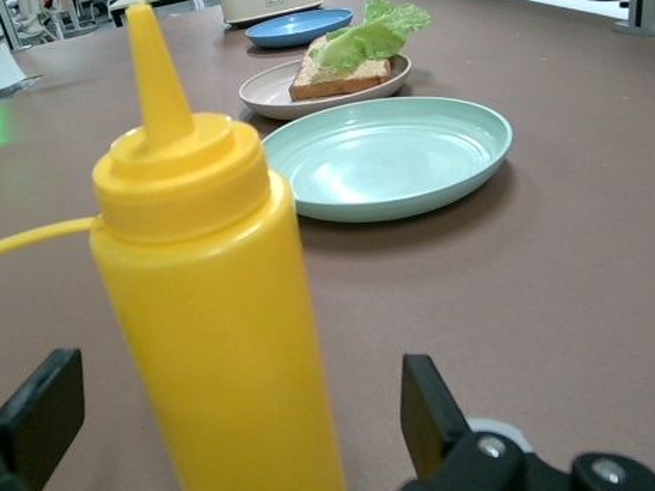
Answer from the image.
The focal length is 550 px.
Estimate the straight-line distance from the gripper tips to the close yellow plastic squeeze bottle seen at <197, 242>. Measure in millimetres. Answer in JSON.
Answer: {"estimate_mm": 81}
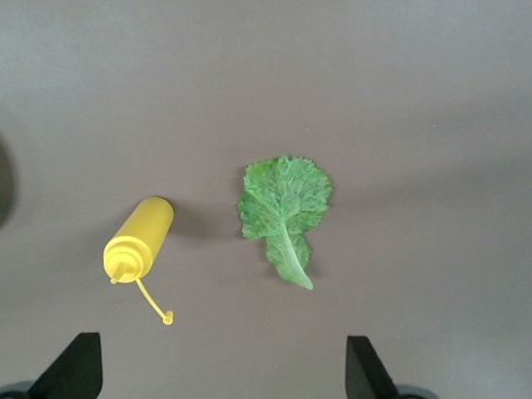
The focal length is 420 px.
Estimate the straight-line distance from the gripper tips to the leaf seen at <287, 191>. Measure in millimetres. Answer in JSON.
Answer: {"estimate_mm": 358}
